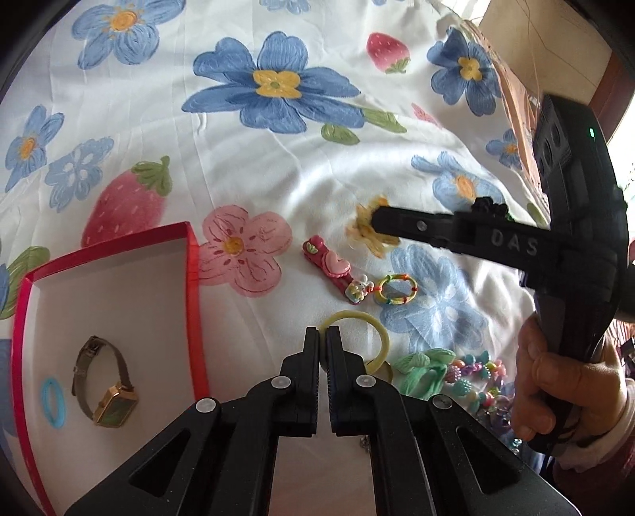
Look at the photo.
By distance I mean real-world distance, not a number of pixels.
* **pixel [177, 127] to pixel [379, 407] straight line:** 32.1 cm.
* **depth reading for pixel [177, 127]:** 21.5 cm.
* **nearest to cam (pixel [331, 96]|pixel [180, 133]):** Pixel [180, 133].
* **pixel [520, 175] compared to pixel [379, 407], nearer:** Pixel [379, 407].
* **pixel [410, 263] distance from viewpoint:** 18.9 cm.
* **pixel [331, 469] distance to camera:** 10.5 cm.
